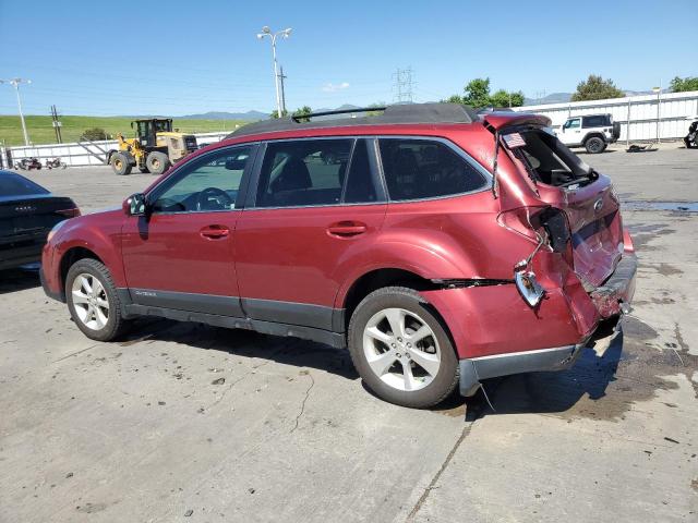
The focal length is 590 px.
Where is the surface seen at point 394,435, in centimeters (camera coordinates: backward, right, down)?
(-344, 26, 101)

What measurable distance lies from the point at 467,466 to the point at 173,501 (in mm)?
1491

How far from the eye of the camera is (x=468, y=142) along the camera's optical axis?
3.45 m

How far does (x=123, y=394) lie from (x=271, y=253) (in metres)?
1.47

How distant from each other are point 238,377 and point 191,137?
100 feet

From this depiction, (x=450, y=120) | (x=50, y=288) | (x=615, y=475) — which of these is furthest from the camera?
(x=50, y=288)

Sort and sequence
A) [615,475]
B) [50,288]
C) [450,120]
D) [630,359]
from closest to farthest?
1. [615,475]
2. [450,120]
3. [630,359]
4. [50,288]

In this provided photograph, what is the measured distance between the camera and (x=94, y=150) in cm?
4928

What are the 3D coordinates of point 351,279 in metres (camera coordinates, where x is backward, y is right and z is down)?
(-3.72, 0.02, 0.11)

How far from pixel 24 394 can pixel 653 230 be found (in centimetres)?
873

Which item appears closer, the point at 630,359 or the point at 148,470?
the point at 148,470

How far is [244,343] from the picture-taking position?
17.0 ft

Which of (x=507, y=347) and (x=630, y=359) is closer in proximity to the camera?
(x=507, y=347)

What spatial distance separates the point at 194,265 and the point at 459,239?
2170mm

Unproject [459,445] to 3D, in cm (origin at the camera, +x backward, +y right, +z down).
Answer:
(-328, 61, 102)

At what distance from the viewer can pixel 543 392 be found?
3.87 m

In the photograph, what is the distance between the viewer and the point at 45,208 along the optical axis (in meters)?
7.98

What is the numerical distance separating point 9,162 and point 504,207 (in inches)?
2339

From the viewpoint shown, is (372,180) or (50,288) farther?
(50,288)

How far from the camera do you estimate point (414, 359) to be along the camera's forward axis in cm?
363

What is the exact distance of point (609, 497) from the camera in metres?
2.74

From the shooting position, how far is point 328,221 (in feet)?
12.5

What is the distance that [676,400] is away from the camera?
12.0ft
